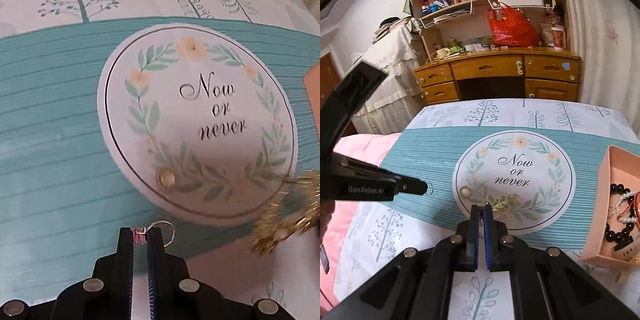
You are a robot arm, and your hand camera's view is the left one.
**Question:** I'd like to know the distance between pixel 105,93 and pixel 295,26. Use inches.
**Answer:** 13.2 inches or so.

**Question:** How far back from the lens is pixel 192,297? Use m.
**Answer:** Roughly 0.073 metres.

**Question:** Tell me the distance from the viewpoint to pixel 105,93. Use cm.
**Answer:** Maybe 20.1 centimetres.

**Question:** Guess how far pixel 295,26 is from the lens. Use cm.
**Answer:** I'd estimate 32.7 centimetres.

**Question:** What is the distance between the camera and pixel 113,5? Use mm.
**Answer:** I'd estimate 233 millimetres.

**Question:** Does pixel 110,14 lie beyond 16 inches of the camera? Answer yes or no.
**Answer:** No

